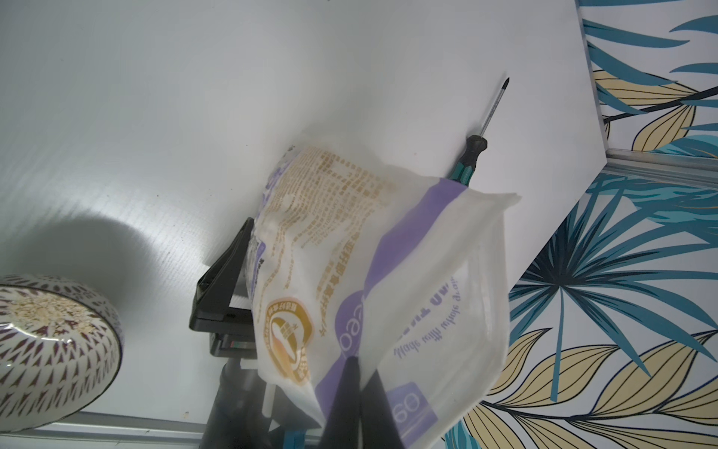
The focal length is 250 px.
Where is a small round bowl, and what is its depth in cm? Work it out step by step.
Pixel: (61, 334)
Endpoints: (61, 277), (61, 418)
Span in pixels = 418 - 277 = 141 px
Physical span: about 10.6 cm
Distance from the camera = focal length * physical span / span in pixels = 250 * 10.6 / 141 = 18.8 cm
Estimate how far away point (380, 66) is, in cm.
25.9
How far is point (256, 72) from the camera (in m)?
0.217
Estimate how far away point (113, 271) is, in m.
0.221
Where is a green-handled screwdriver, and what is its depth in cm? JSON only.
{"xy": [477, 144], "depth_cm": 32.0}
